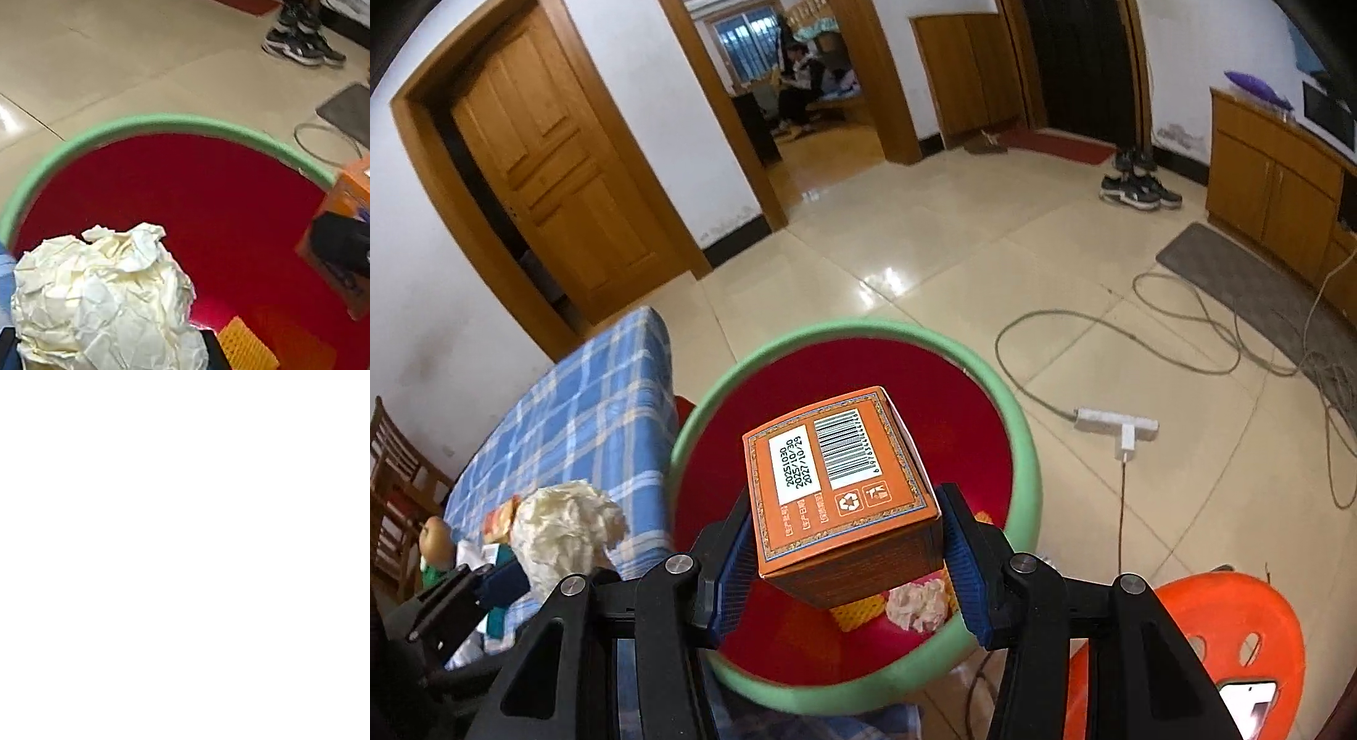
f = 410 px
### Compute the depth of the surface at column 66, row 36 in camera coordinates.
Approx. 1.57 m.

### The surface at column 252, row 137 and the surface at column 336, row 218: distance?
Approx. 0.16 m.

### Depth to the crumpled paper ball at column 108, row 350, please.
Approx. 0.09 m.

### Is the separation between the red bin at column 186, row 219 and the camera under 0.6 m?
Yes.

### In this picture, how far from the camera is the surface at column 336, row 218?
Approx. 0.15 m.

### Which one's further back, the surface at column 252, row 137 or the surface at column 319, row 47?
The surface at column 319, row 47.

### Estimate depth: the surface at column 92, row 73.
Approx. 1.38 m.

